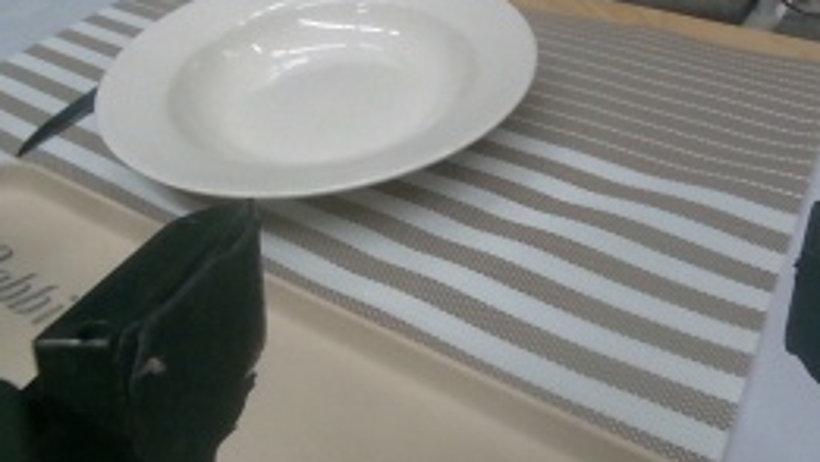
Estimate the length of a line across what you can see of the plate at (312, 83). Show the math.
Physical size ≈ 20.7 cm
Edge pixels: (98, 124), (532, 37)
Size in pixels = √((532 − 98)² + (124 − 37)²) = 443 px
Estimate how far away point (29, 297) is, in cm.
27.3
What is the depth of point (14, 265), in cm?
28.6
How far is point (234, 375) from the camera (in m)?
0.082
